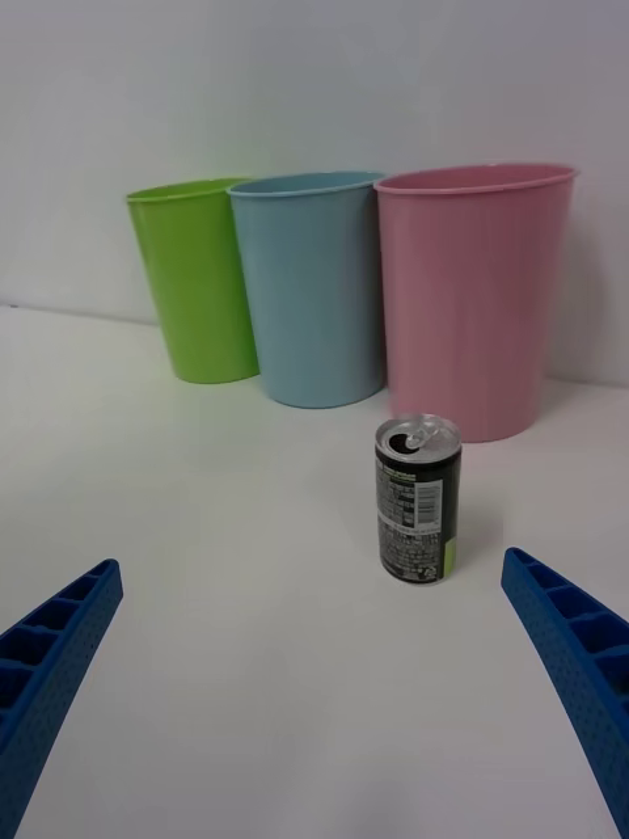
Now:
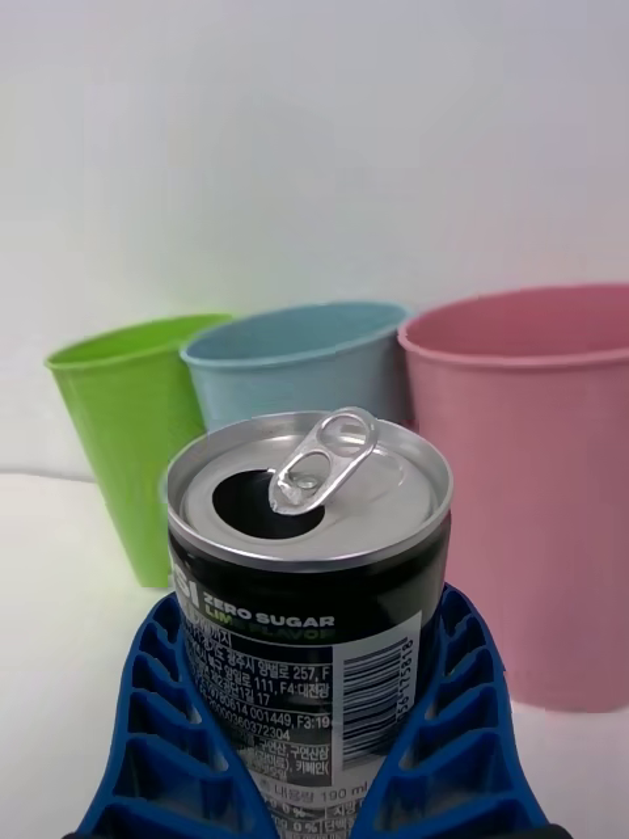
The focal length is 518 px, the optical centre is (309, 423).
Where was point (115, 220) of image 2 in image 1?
[173, 93]
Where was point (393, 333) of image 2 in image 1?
[370, 185]
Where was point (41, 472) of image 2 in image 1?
[92, 315]
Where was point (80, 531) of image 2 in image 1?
[130, 353]
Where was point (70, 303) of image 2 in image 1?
[129, 164]
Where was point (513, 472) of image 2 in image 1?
[430, 268]
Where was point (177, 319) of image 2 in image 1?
[218, 180]
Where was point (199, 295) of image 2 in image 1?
[237, 161]
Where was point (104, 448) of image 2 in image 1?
[163, 266]
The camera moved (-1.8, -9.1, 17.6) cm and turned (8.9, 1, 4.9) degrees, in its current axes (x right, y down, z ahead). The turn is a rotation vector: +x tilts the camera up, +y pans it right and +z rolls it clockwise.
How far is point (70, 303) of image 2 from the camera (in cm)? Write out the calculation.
Same point in image 1: (129, 164)
Lens distortion: small
With the camera's turn undone = (129, 164) rotated by (-8.9, -1, -4.9) degrees = (113, 272)
Shift in x = 113 - 70 = 43 px
Pixels from centre = 113 - 309 = -196 px
Depth = (focal length · move right - pixels from centre · move ahead) / shift = (518 · (-1.8) - (-196) · 17.6) / 43 = (-932.4 - (-3449.6)) / 43 = 2517.2 / 43 = 58.5 cm
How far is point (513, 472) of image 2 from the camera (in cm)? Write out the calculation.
Same point in image 1: (430, 268)
Lens distortion: small
With the camera's turn undone = (430, 268) rotated by (-8.9, -1, -4.9) degrees = (407, 344)
Shift in y = 344 - 472 = -128 px
Pixels from centre = 344 - 423 = -79 px
Depth = (focal length · move down - pixels from centre · move ahead) / shift = (518 · (-9.1) - (-79) · 17.6) / (-128) = (-4713.8 - (-1390.4)) / (-128) = -3323.4 / (-128) = 26.0 cm
